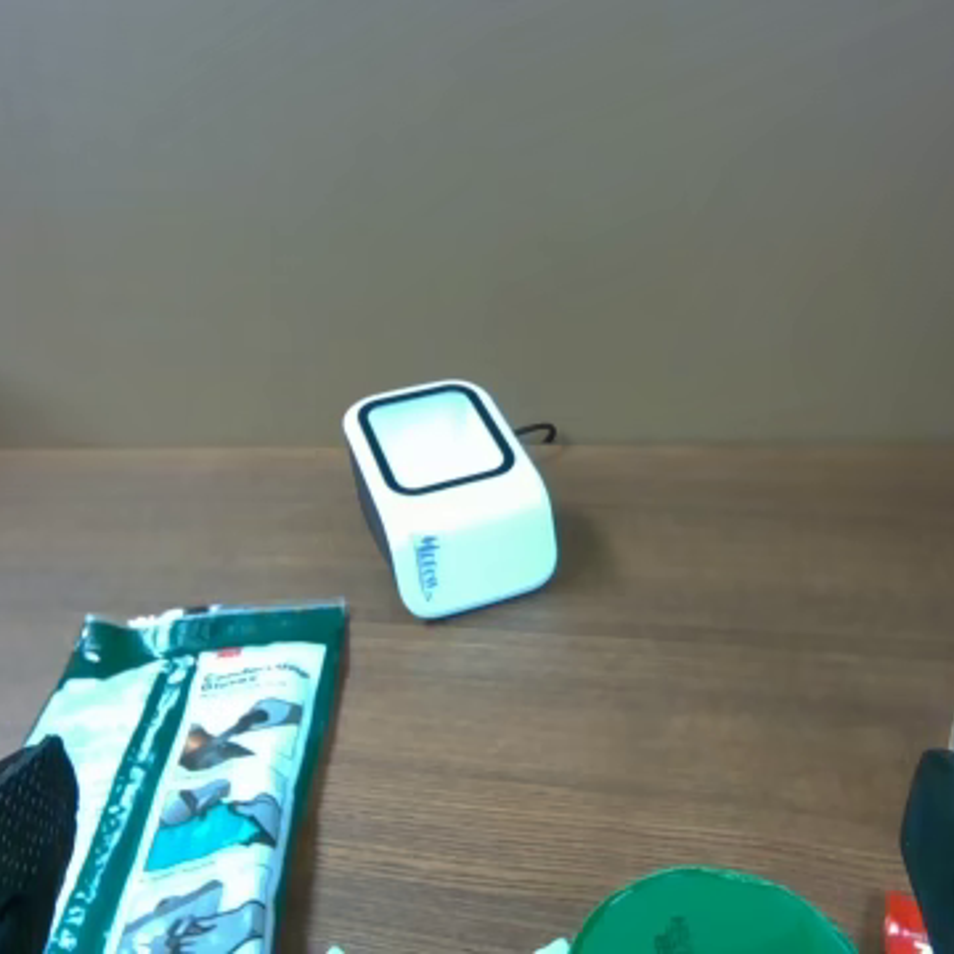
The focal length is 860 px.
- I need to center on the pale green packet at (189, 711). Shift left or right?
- left
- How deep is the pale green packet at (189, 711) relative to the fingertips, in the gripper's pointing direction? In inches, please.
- roughly 9.0 in
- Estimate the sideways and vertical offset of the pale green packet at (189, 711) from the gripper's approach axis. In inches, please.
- 5.3 in left and 7.1 in down
